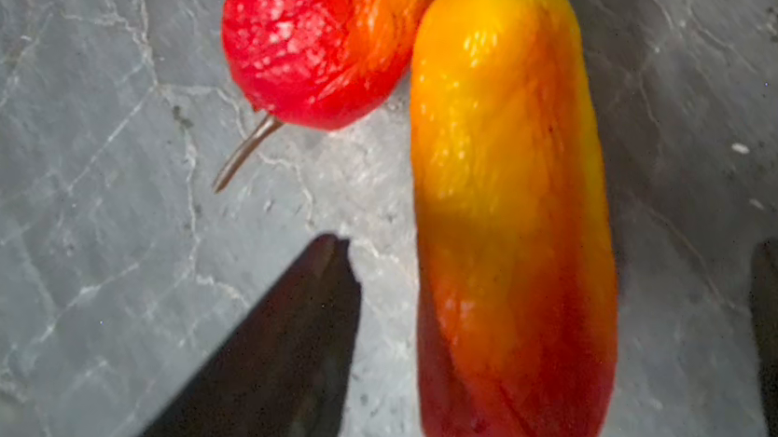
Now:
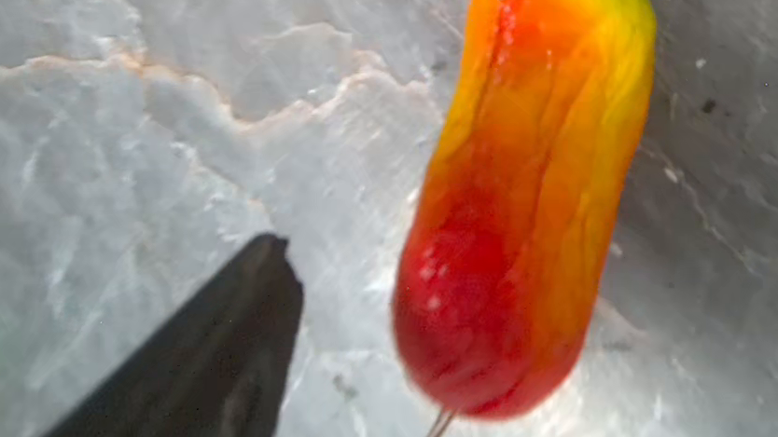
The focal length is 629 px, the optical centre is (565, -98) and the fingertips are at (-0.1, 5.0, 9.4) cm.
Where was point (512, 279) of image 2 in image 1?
out of view
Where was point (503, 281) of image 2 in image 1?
out of view
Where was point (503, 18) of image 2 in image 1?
out of view
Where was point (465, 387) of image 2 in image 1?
[282, 81]
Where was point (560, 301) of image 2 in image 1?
[387, 18]
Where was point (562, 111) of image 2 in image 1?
out of view
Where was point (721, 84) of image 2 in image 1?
out of view
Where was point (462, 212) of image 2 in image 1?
out of view
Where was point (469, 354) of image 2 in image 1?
[289, 51]
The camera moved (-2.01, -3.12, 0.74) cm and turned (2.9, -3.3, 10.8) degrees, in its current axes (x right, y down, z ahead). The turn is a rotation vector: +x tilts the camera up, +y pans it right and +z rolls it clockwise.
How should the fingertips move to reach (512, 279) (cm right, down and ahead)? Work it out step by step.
Match in image 1: out of view, so can't triangulate
Estimated depth ~ 10.1 cm
Right of the camera ~ -0.8 cm
Down from the camera ~ 5.7 cm
Offset = (right, down, depth) - fingertips = (-0.8, 5.7, 10.1) - (-0.1, 5.0, 9.4) = (-0.7, 0.7, 0.7) cm
Is that point where the fingertips would close? yes
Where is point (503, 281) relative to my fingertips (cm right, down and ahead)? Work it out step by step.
Match in image 1: out of view, so can't triangulate
Estimated depth ~ 10.1 cm
Right of the camera ~ -1.0 cm
Down from the camera ~ 5.7 cm
Offset = (right, down, depth) - fingertips = (-1.0, 5.7, 10.1) - (-0.1, 5.0, 9.4) = (-0.9, 0.7, 0.7) cm
Is that point where the fingertips would close? yes
